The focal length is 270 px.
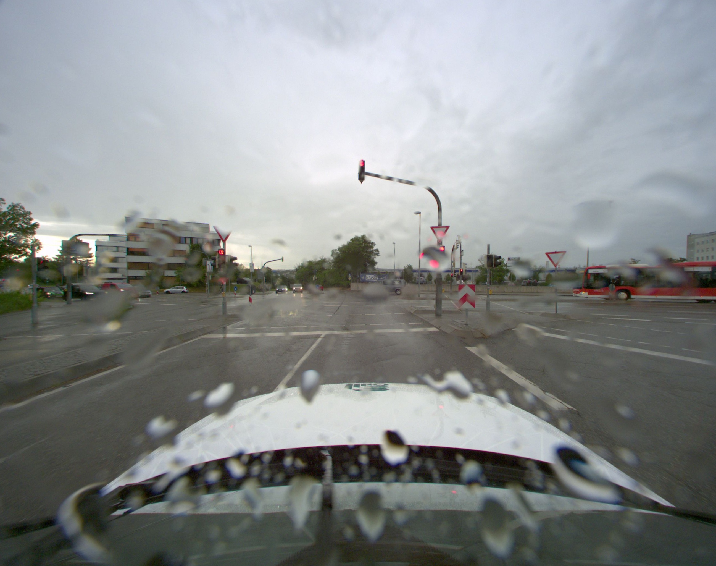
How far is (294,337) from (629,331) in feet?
35.9

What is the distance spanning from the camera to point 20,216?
1282 inches

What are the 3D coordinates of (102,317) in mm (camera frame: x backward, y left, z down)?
(-13659, 13289, 1798)

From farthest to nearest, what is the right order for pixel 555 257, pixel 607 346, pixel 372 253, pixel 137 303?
pixel 372 253 > pixel 137 303 > pixel 555 257 > pixel 607 346

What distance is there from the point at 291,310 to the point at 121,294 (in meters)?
27.4

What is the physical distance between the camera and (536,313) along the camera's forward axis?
43.6ft

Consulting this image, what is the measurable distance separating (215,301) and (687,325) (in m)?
40.0

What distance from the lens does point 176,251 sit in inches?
2529

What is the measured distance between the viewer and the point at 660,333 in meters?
8.66

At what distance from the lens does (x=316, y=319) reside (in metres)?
11.3

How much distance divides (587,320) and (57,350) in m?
17.8

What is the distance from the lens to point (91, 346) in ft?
23.0

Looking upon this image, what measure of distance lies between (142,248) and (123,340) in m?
70.7

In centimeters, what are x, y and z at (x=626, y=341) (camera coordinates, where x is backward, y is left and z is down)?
(-725, -712, 160)

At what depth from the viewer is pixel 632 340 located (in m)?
7.30

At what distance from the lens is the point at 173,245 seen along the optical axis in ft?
209

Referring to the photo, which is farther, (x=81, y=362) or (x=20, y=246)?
(x=20, y=246)

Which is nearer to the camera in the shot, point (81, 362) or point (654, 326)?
point (81, 362)

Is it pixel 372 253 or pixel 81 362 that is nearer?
pixel 81 362

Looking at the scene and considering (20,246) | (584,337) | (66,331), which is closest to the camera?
(584,337)

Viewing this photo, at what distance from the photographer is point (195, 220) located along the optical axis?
11.0 m

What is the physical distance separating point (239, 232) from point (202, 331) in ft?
16.0

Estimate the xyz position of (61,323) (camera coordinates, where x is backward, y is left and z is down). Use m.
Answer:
(-11.80, 13.30, 1.82)
